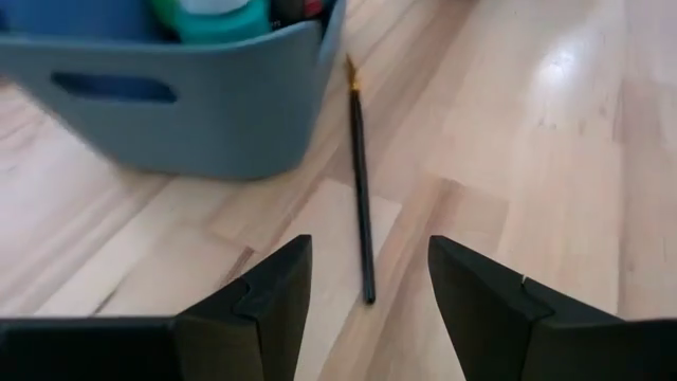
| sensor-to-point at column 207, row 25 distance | 12.1 centimeters. |
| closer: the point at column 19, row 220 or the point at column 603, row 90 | The point at column 19, row 220. |
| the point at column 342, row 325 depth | 13.1 centimeters. |
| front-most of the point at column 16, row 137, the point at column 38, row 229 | The point at column 38, row 229. |
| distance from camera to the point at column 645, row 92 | 22.1 centimeters. |
